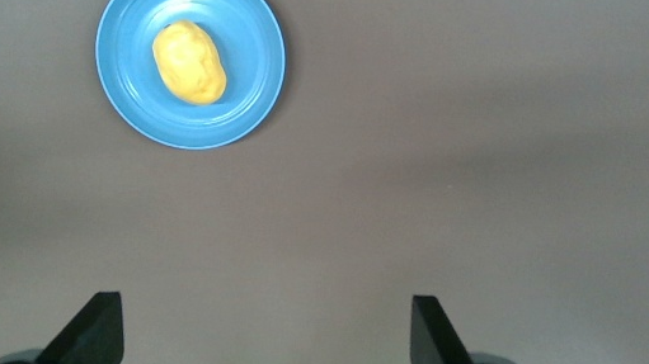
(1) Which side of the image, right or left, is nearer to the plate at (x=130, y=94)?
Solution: Left.
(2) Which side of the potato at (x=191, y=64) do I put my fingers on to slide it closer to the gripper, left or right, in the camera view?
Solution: Left.
